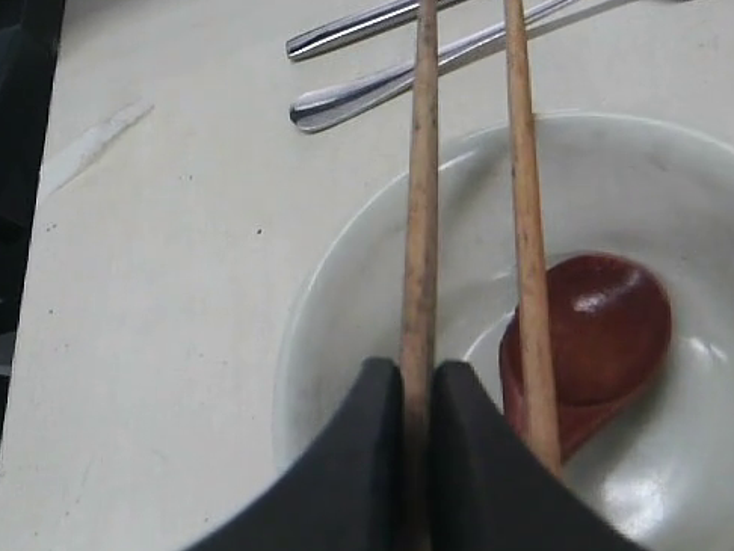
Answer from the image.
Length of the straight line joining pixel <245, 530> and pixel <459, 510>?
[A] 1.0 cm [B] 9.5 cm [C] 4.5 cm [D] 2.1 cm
[D] 2.1 cm
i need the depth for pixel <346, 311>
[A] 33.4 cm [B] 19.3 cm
[B] 19.3 cm
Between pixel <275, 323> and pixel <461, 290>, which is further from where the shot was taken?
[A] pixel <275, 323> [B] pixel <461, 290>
[A] pixel <275, 323>
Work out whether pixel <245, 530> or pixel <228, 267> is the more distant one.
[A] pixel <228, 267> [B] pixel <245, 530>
[A] pixel <228, 267>
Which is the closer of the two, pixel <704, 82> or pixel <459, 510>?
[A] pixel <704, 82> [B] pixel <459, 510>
[B] pixel <459, 510>
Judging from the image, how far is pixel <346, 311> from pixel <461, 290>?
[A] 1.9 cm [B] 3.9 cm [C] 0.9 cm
[B] 3.9 cm
